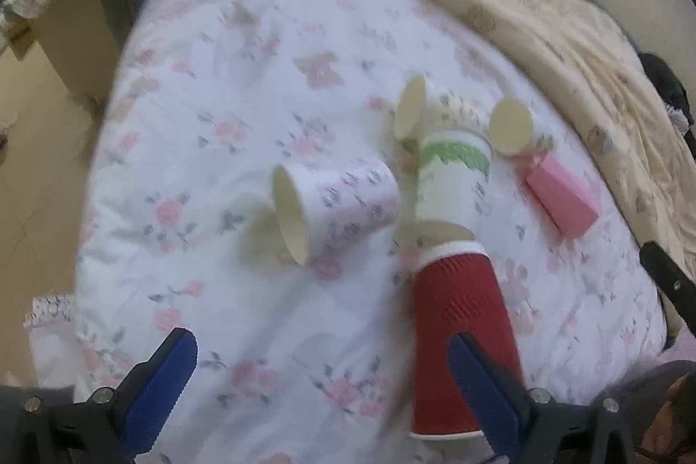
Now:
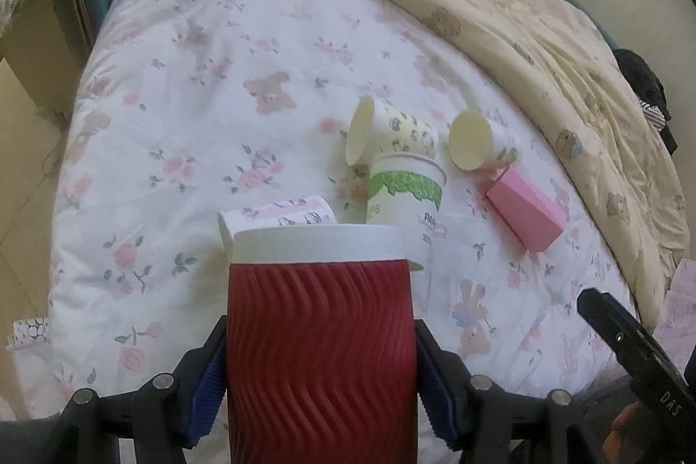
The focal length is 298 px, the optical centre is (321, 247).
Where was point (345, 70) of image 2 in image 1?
[389, 55]
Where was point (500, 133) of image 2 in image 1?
[539, 120]
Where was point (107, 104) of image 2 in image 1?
[154, 71]
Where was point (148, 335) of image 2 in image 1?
[187, 294]
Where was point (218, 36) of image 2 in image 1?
[266, 18]
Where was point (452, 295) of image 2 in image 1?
[497, 272]
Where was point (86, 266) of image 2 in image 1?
[125, 220]
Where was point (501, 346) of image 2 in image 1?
[543, 329]
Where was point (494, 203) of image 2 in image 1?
[533, 189]
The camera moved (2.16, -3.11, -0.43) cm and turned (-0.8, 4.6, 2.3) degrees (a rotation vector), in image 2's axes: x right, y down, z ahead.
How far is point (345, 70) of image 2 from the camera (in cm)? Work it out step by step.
Same point in image 1: (389, 55)
Lens distortion: too large to triangulate
Depth ≈ 31.9 cm
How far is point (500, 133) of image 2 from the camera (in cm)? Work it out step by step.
Same point in image 1: (539, 120)
Lens distortion: too large to triangulate
Depth ≈ 26.8 cm
